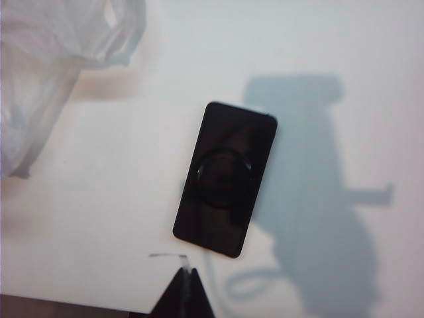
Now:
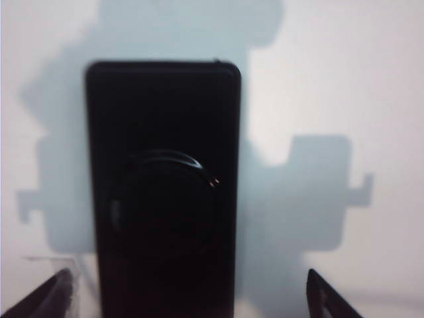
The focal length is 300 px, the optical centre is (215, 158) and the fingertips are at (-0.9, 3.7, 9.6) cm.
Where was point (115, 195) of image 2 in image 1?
[203, 163]
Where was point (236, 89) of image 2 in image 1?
[274, 129]
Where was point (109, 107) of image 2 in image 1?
[212, 122]
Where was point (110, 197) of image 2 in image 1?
[200, 163]
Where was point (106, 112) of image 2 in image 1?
[209, 124]
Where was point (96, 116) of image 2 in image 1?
[205, 125]
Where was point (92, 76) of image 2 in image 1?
[209, 107]
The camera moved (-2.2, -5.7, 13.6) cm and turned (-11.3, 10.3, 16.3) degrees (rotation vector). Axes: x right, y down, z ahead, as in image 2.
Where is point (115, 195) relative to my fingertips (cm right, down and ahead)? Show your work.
In image 1: (203, 163)
Lens distortion: small
With the camera's turn undone = (203, 163) rotated by (11.3, -10.3, -16.3) degrees = (141, 115)
Parallax in y = 115 - 195 = -80 px
Pixels from centre = 115 - 158 = -43 px
Depth = (focal length · move down - pixels from centre · move ahead) / parallax = (300 · (-5.7) - (-43) · 13.6) / (-80) = (-1710 - (-584.8)) / (-80) = -1125.2 / (-80) = 14.1 cm
Right of the camera = (x - centre x) · depth / focal length = (115 - 215) · 14.1 / 300 = -4.7 cm
Down from the camera = (y - centre y) · depth / focal length = (195 - 158) · 14.1 / 300 = 1.7 cm
From the fingertips = (right, down, depth) - fingertips = (-4.7, 1.7, 14.1) - (-0.9, 3.7, 9.6) = (-3.8, -2.0, 4.5) cm
Between the fingers? no
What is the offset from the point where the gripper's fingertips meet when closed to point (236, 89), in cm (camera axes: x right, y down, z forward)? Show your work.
In image 1: (274, 129)
Lens distortion: small
With the camera's turn undone = (274, 129) rotated by (11.3, -10.3, -16.3) degrees = (202, 61)
Parallax in x = 202 - 236 = -34 px
Pixels from centre = 202 - 215 = -13 px
Depth = (focal length · move right - pixels from centre · move ahead) / parallax = (300 · (-2.2) - (-13) · 13.6) / (-34) = (-660 - (-176.8)) / (-34) = -483.2 / (-34) = 14.2 cm
Right of the camera = (x - centre x) · depth / focal length = (236 - 215) · 14.2 / 300 = 1.0 cm
Down from the camera = (y - centre y) · depth / focal length = (89 - 158) · 14.2 / 300 = -3.3 cm
From the fingertips = (right, down, depth) - fingertips = (1.0, -3.3, 14.2) - (-0.9, 3.7, 9.6) = (1.9, -7.0, 4.6) cm
Between the fingers? no
